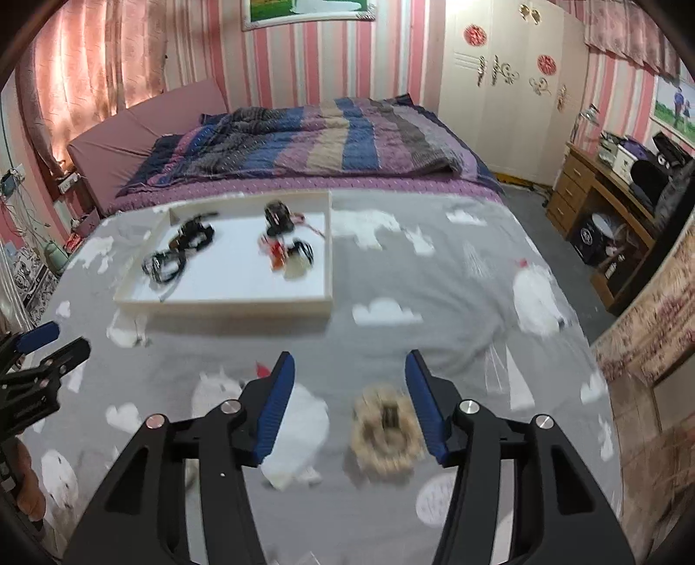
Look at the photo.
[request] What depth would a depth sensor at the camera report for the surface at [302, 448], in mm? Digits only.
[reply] 214
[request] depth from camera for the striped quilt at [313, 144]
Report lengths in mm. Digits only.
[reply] 1278
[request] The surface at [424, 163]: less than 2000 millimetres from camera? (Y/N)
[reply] Y
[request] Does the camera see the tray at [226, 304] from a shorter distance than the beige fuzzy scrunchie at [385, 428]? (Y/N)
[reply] N
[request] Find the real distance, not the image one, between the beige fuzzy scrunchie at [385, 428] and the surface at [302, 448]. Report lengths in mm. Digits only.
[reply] 79
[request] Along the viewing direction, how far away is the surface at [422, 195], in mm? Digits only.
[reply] 506
